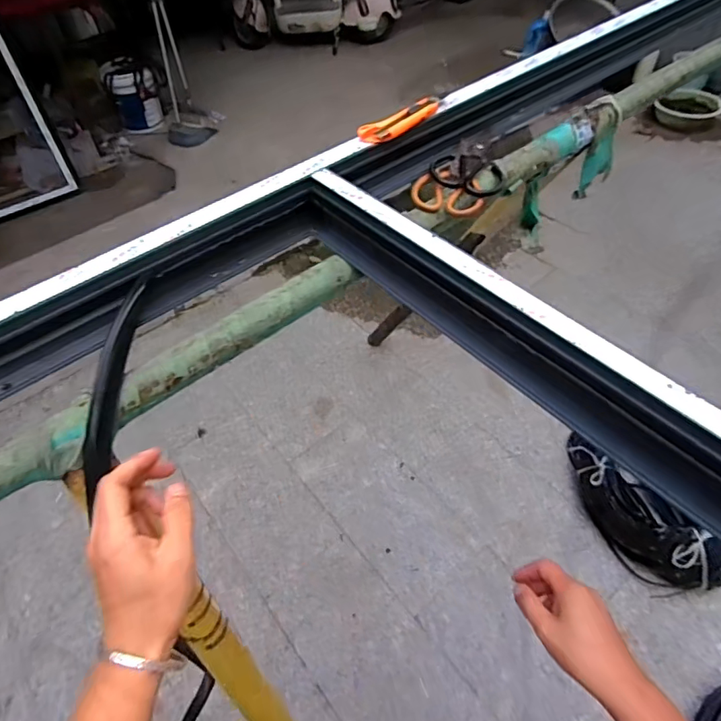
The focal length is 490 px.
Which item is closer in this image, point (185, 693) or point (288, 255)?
point (185, 693)

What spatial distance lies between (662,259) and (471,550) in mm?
1309

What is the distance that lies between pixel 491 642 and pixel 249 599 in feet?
2.15

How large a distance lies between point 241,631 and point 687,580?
1.19 metres

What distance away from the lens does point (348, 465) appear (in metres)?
1.65

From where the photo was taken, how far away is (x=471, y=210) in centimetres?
71.4

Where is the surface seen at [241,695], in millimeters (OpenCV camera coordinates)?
(-166, 457, 692)

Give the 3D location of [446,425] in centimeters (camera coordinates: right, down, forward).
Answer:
(29.2, 21.8, 174.6)

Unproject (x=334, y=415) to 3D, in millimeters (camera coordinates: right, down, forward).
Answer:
(-97, 191, 1772)

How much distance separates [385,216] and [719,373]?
1846mm

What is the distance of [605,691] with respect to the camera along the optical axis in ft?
1.51

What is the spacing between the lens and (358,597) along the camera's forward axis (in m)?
1.42

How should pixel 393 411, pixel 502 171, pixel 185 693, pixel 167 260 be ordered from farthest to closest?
pixel 393 411, pixel 185 693, pixel 502 171, pixel 167 260

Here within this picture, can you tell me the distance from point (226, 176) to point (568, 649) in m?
2.61

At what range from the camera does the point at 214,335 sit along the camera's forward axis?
0.57 meters

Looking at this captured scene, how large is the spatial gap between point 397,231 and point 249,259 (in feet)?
0.71

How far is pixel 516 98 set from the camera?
0.87m

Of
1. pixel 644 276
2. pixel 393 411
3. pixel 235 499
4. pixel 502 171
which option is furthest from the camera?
pixel 644 276

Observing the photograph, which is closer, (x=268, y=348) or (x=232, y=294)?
(x=268, y=348)

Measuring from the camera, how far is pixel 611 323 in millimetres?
2156

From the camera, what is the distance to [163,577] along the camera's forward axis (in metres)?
0.34

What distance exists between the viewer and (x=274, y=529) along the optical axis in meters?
1.50
